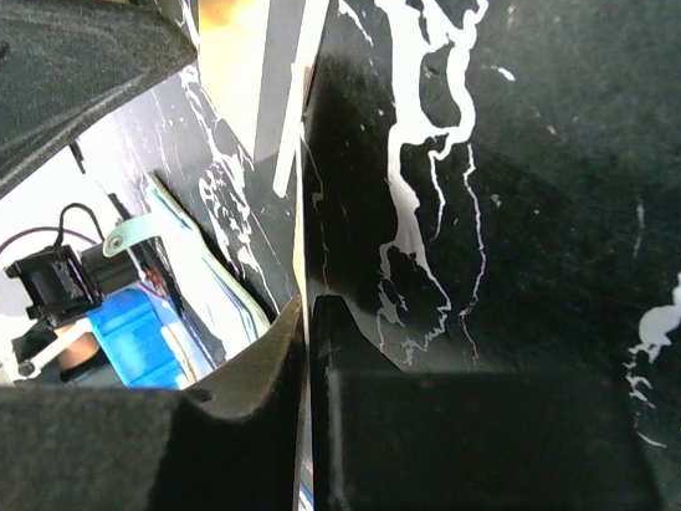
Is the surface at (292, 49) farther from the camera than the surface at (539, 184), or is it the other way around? The surface at (292, 49) is farther.
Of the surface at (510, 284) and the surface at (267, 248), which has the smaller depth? The surface at (510, 284) sits closer.
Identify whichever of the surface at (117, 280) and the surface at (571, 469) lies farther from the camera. Probably the surface at (117, 280).
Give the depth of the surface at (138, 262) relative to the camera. Roughly 57.7 cm.
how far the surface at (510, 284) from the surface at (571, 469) I'd say 6.0 cm.
